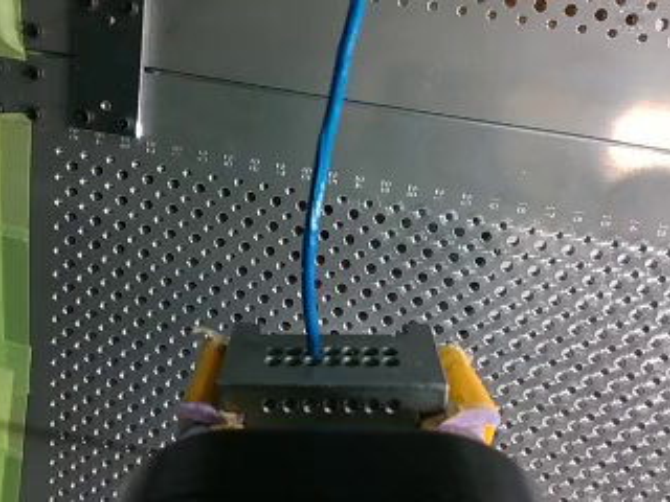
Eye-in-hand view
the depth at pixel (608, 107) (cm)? 44.0
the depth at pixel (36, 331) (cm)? 52.8
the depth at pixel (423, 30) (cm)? 43.8
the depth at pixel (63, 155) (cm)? 48.6
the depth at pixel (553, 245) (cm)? 46.8
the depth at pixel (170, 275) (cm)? 50.3
